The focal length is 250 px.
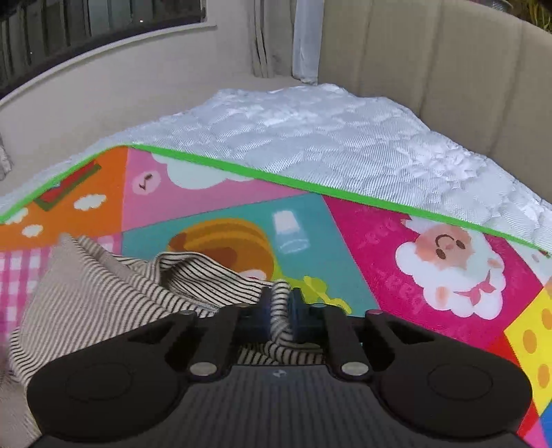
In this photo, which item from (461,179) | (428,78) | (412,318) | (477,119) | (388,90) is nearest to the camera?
(412,318)

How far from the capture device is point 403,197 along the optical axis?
0.875ft

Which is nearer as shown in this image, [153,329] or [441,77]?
[153,329]

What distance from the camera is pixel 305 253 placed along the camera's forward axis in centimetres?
20.3

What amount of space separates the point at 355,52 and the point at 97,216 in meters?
0.684

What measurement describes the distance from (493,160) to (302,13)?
1.229 metres

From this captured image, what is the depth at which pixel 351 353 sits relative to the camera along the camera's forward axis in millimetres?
62

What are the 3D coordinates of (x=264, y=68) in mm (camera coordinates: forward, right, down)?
(1279, -76, -961)

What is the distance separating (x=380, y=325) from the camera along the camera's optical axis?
7.8cm

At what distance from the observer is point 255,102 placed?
0.490m

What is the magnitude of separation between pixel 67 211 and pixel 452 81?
26.52 inches

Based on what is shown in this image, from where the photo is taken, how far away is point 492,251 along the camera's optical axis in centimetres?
19.5

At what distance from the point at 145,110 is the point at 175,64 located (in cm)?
29.5

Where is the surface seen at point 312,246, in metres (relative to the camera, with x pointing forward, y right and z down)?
(0.207, 0.028, 0.011)

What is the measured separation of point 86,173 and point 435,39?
2.167 feet

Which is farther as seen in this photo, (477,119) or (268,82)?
(268,82)

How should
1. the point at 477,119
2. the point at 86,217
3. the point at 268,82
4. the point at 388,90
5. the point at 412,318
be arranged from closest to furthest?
1. the point at 412,318
2. the point at 86,217
3. the point at 477,119
4. the point at 388,90
5. the point at 268,82

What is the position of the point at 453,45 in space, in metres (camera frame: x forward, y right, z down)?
(0.326, 0.361, -0.386)

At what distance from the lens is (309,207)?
0.232 meters

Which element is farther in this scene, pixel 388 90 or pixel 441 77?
pixel 388 90

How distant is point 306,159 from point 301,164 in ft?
0.053

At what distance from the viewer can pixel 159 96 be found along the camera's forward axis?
1120mm

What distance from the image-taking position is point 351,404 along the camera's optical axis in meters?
0.042
